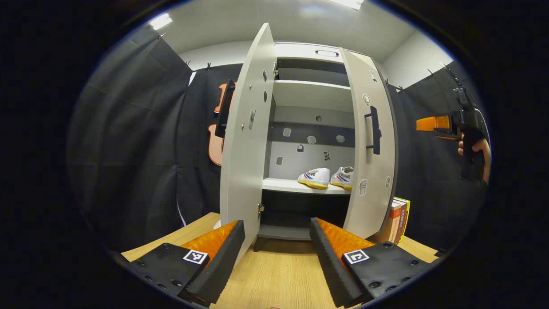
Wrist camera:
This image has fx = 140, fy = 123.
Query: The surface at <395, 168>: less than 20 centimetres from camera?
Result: no
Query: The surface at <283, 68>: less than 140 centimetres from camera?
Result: yes
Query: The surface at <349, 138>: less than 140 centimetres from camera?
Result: yes
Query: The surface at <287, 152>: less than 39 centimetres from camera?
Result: no
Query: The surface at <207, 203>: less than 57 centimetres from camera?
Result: no
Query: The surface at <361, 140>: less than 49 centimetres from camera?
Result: yes
